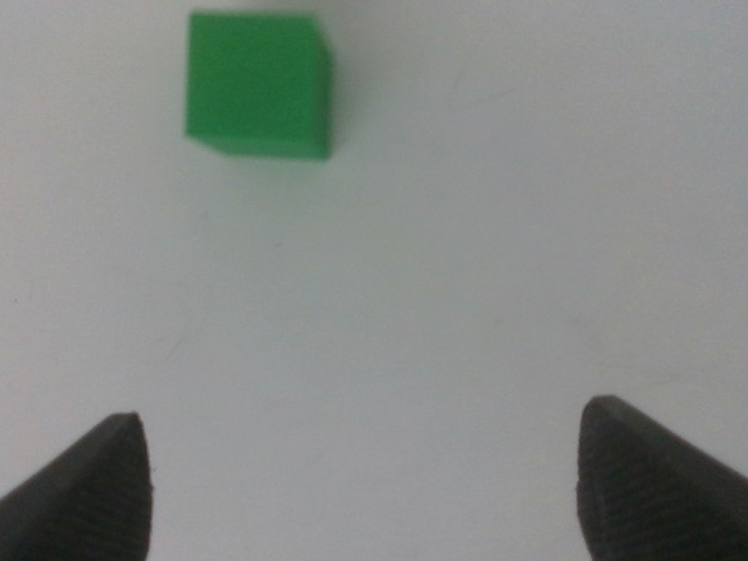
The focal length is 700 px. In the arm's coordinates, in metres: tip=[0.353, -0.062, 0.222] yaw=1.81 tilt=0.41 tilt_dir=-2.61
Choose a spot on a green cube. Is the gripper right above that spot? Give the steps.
Green cube: at (257, 83)
Spot straight below the gripper: (420, 349)
Error right in the image ~ -0.054 m
Error up in the image ~ 0.108 m
Image right, in the arm's axes = (cos(yaw), sin(yaw)) = (cos(1.81), sin(1.81)) = (-0.237, 0.972)
Image up, in the arm's axes = (-sin(yaw), cos(yaw)) = (-0.972, -0.237)
Move = error right * image right + error up * image up = -0.054 * (-0.237, 0.972) + 0.108 * (-0.972, -0.237) = (-0.092, -0.078) m
New position = tip + move = (0.353, -0.062) + (-0.092, -0.078) = (0.261, -0.140) m
Length of the move = sqrt((-0.092)**2 + (-0.078)**2) = 0.121 m
Lined up (within 0.02 m)? 0.121 >= 0.02, so no
